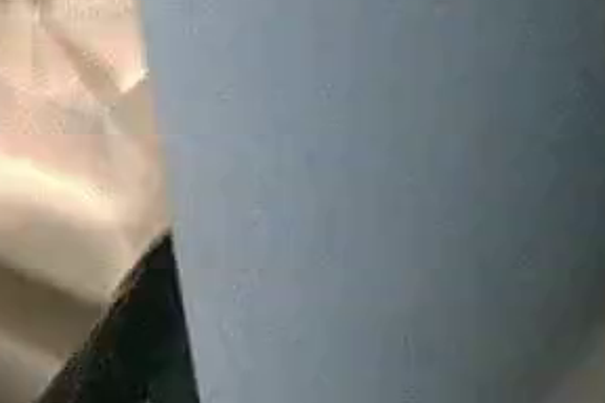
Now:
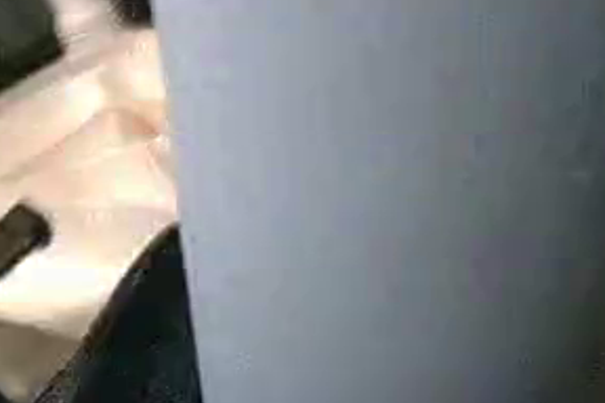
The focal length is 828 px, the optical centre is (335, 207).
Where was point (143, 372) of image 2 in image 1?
on the gripper
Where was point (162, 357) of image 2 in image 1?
on the gripper
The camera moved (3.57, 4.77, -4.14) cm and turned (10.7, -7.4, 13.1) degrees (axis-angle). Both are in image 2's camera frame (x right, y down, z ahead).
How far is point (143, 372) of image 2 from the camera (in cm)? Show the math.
Same point in image 1: it moves with the camera, so can't triangulate
Depth by eye ≈ 7.3 cm
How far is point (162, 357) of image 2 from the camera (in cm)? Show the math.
Same point in image 1: it moves with the camera, so can't triangulate
Depth by eye ≈ 7.5 cm
